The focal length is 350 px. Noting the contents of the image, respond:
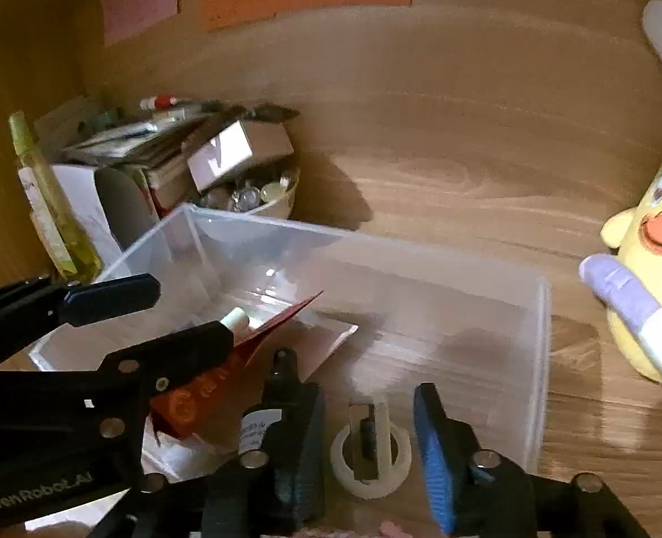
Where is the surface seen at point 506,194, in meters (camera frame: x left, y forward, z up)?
(-0.151, 0.271, 0.069)

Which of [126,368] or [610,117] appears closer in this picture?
[126,368]

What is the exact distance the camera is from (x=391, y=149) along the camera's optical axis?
0.293m

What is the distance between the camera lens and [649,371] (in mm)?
137

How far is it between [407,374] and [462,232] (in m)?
0.166

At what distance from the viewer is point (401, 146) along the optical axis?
287 mm

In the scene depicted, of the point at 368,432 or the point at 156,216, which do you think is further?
the point at 156,216

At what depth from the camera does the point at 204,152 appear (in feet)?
0.925

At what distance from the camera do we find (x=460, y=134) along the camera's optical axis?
258mm

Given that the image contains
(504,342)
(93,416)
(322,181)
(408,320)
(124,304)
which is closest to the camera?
(93,416)

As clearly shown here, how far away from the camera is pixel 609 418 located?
0.493 feet

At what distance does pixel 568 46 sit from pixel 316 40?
0.203 metres

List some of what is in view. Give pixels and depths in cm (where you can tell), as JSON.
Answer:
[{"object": "dark dropper bottle", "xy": [272, 403], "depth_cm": 15.5}, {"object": "clear plastic bin", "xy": [541, 330]}, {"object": "red pouch", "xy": [194, 392]}]

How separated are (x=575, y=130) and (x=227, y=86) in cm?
32.3

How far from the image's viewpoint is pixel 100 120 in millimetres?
358

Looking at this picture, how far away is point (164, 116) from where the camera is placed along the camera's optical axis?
0.964 ft

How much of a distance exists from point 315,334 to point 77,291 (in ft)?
0.492

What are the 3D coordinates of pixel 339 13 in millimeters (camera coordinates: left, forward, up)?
(-1, 230, 214)
